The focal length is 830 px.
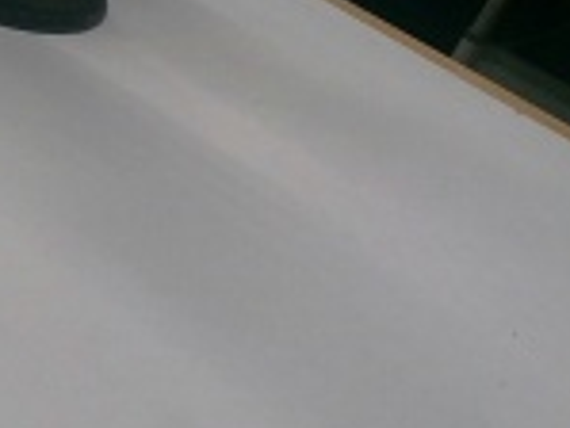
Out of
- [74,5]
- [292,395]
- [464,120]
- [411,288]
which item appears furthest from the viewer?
[464,120]

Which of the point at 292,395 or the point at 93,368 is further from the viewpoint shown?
the point at 292,395

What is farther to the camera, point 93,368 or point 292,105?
point 292,105

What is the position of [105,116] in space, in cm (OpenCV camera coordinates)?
(-5.8, -3.1, 26.3)

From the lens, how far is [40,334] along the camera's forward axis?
6.86 inches

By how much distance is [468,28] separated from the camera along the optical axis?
1702 millimetres

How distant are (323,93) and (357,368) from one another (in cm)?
16.6

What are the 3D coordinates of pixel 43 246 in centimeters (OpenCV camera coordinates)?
(-5.9, 0.8, 19.9)

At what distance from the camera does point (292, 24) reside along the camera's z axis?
0.41m

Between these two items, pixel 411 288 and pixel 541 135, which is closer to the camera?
pixel 411 288

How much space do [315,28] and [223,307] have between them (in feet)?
0.80

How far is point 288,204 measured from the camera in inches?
10.50

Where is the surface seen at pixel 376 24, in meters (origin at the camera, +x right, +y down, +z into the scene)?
(0.049, -0.104, 0.483)

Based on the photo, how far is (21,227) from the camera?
20.0cm

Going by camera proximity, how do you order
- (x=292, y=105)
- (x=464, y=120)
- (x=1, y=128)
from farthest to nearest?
(x=464, y=120) → (x=292, y=105) → (x=1, y=128)

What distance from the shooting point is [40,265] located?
0.19 m

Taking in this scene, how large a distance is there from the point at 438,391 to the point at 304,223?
0.221 feet

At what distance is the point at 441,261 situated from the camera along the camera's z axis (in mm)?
278

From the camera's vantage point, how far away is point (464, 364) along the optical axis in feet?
0.77

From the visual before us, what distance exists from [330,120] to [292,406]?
0.17m

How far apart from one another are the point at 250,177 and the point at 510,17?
1.52 metres

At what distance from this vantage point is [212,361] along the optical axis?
0.19 m

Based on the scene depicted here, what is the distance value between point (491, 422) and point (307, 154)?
11.9 centimetres
